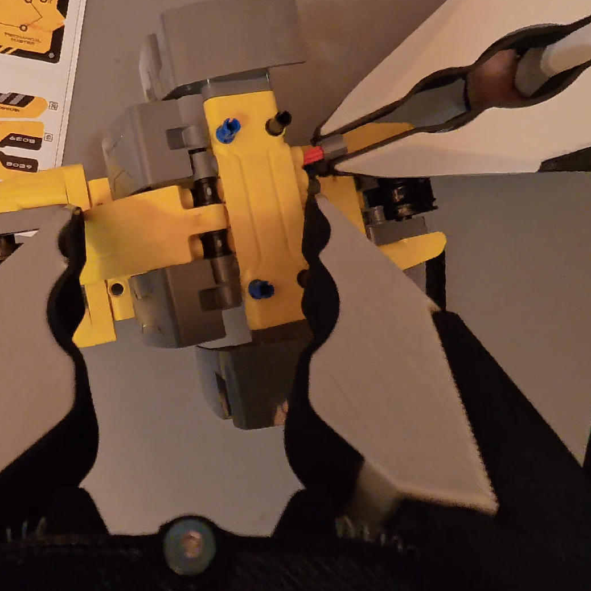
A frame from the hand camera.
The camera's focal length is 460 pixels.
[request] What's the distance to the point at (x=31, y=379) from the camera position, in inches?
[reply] The depth of the point at (x=31, y=379) is 2.8 inches.
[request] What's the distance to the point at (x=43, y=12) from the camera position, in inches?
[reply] The depth of the point at (x=43, y=12) is 8.6 inches.
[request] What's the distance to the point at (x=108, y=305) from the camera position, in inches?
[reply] The depth of the point at (x=108, y=305) is 6.1 inches.
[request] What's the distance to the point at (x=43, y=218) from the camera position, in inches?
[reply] The depth of the point at (x=43, y=218) is 5.6 inches.
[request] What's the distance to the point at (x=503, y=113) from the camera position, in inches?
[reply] The depth of the point at (x=503, y=113) is 6.4 inches.
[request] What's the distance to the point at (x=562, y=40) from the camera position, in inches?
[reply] The depth of the point at (x=562, y=40) is 7.3 inches.
